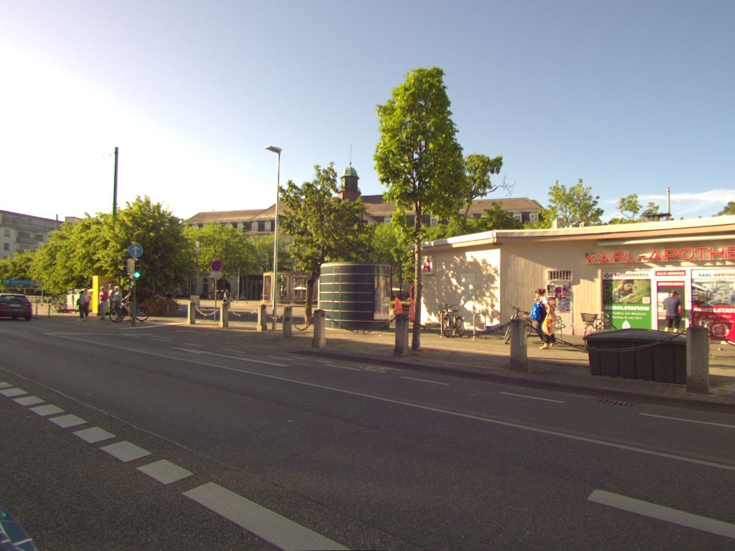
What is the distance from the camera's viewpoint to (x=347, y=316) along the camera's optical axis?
18388 mm

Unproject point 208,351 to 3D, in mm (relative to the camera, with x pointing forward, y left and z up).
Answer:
(12843, 4516, -2117)

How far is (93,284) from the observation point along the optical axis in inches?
1324

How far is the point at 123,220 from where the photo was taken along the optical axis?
28801mm

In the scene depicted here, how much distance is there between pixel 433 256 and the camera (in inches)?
888

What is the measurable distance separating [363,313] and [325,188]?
8.01 metres

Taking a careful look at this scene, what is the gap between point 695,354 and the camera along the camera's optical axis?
793 cm

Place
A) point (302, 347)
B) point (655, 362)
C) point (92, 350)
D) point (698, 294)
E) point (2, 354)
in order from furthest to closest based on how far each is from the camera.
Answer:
point (698, 294)
point (302, 347)
point (92, 350)
point (2, 354)
point (655, 362)

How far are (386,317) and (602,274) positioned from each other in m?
8.23

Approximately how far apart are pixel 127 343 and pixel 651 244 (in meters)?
17.9

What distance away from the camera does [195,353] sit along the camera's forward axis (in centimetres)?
1209

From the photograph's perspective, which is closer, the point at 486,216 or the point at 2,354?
the point at 2,354

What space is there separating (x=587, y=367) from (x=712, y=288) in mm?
8753

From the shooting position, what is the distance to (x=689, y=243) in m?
15.8

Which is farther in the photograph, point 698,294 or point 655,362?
point 698,294

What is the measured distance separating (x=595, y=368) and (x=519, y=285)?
8.79 meters

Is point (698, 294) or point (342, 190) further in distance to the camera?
point (342, 190)

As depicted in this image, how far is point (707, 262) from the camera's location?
15.6m

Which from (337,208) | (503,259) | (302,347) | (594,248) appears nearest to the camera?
(302,347)

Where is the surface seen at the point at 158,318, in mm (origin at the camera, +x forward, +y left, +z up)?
(28628, 13324, -2646)

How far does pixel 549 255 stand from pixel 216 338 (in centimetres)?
1321

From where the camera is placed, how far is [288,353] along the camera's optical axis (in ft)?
42.4

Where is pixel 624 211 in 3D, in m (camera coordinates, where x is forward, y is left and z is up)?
(39.63, -21.72, 5.26)
